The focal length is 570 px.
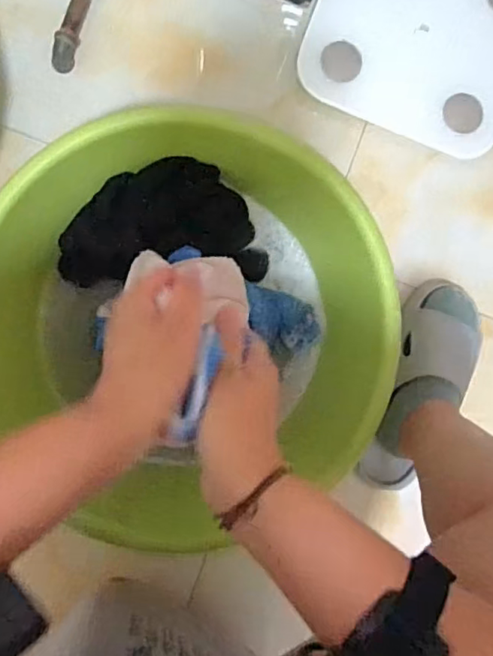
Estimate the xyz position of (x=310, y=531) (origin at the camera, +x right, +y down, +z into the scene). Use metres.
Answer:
(0.033, 0.105, 0.304)

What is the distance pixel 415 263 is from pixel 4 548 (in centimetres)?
65.0

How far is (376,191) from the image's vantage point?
77.6 cm

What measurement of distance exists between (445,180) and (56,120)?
524 mm

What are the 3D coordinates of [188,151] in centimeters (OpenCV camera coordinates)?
(-6.7, -20.4, 63.1)

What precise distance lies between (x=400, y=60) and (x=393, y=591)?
684mm

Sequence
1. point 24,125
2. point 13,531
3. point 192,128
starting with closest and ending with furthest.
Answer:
point 13,531 < point 192,128 < point 24,125

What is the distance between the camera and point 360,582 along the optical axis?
0.971ft

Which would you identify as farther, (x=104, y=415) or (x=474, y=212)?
(x=474, y=212)

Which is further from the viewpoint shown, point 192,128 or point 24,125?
point 24,125

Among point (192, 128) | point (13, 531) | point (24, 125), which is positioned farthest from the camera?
point (24, 125)

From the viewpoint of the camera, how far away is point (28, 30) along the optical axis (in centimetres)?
68.7

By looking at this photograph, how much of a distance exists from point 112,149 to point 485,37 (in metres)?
0.53

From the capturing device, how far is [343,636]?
0.956 feet

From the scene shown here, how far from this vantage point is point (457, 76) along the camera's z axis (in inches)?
29.51

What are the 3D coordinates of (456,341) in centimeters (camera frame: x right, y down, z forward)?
(27.3, 1.5, 74.7)

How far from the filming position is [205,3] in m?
0.74

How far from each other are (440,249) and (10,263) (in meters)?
0.55

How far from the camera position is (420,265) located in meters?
0.79

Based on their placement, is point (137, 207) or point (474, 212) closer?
point (137, 207)

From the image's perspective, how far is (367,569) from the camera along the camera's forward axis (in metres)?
0.30

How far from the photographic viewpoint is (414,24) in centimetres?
74.4

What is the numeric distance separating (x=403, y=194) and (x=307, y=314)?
218 mm
